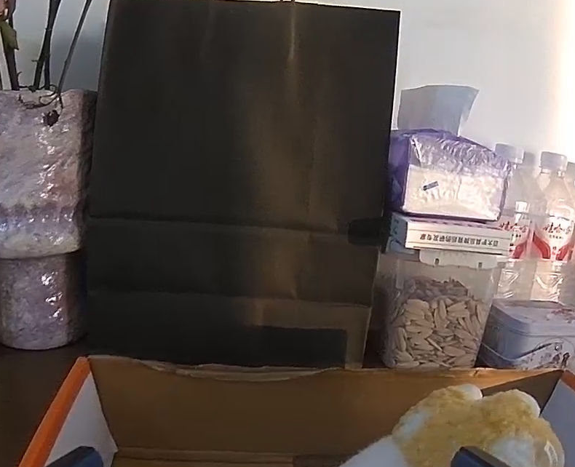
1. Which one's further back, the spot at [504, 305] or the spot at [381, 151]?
The spot at [504, 305].
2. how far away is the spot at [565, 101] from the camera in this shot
58.8 cm.
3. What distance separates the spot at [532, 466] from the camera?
19.1 cm.
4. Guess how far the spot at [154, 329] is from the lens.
47.4 cm.
